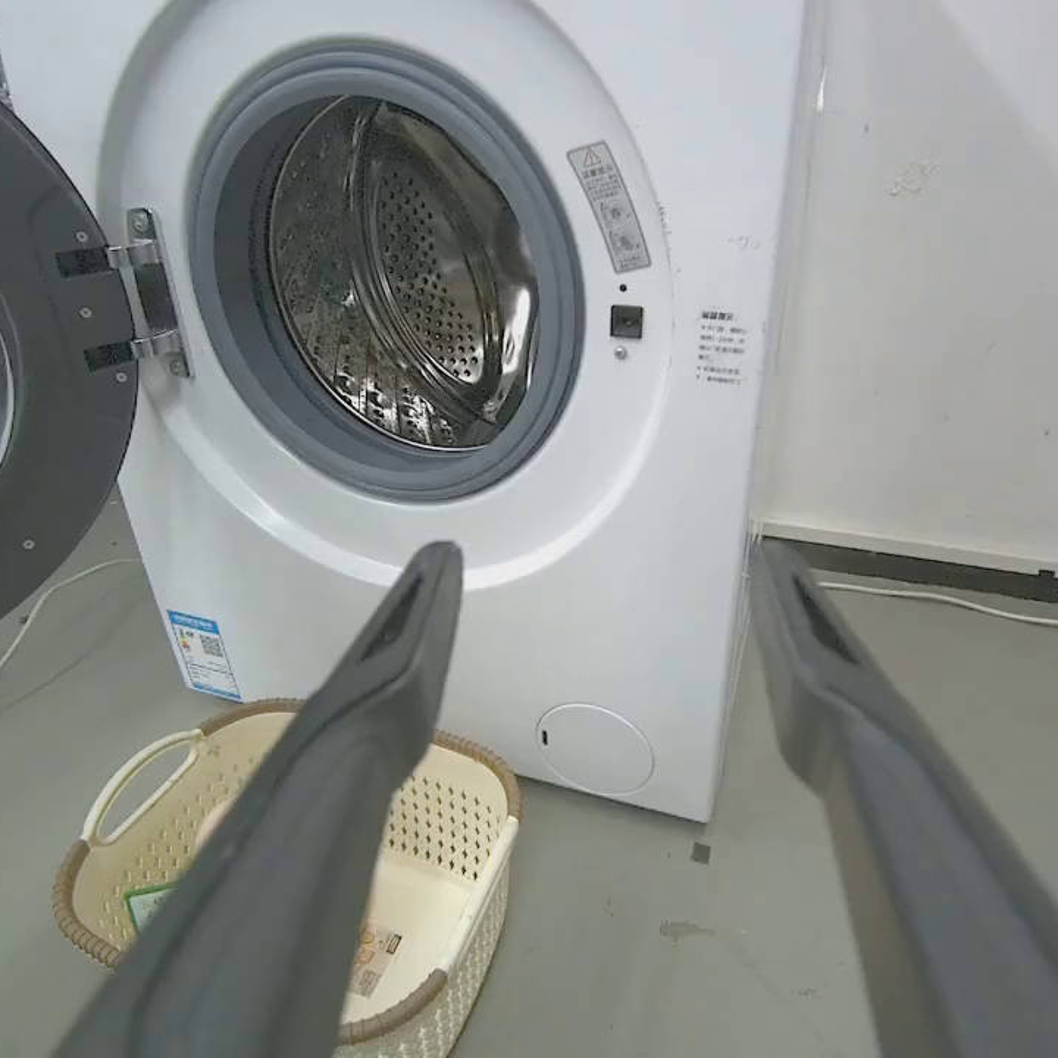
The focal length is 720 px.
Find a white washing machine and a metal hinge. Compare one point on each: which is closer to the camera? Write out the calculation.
White washing machine: at (390, 284), depth ≈ 81.5 cm
Metal hinge: at (135, 259), depth ≈ 58.0 cm
Depths: 58.0 < 81.5
Closer: metal hinge
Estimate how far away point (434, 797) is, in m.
0.620
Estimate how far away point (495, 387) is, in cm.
95.1
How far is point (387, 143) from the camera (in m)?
0.716
